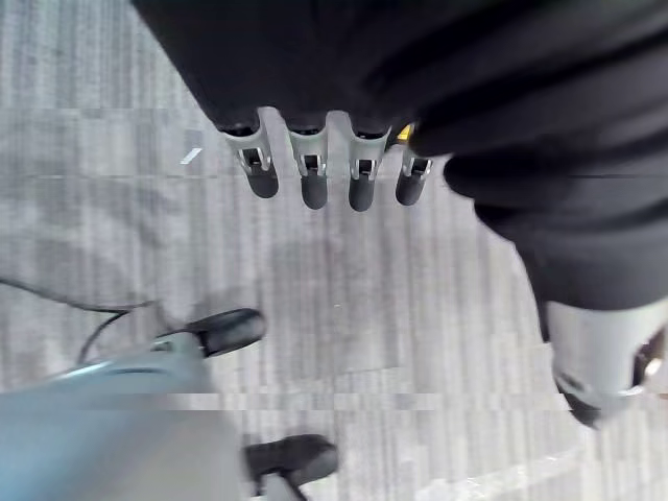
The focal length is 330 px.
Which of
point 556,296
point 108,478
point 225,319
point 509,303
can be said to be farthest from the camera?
point 509,303

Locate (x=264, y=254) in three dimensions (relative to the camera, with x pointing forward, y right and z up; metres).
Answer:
(0.584, -0.138, 0.027)

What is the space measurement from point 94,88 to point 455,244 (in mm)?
714

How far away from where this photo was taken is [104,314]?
0.520 m

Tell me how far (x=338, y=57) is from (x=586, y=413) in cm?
10.7

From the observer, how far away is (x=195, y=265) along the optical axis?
55.7cm

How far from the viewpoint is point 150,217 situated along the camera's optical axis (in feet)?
1.790

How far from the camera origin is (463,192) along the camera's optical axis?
76mm

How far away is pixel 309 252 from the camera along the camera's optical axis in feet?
1.981

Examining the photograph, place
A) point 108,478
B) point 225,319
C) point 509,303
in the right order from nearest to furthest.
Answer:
point 108,478, point 225,319, point 509,303

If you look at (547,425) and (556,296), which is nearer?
(556,296)

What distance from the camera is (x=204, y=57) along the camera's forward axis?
6.7 centimetres

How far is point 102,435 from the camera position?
0.592 ft

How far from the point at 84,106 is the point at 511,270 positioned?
0.885 metres

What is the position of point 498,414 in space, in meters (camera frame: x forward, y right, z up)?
(0.718, 0.347, -0.323)

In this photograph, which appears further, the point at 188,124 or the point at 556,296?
the point at 188,124

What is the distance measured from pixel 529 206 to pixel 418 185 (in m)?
0.131

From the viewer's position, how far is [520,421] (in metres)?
0.741

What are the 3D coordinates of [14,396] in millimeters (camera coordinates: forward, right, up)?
(178, -181, -71)

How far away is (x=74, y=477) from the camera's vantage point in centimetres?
15.5

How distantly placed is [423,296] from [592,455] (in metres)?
0.653

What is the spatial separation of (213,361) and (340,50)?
57.3 cm

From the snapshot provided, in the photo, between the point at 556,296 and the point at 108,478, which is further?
the point at 108,478
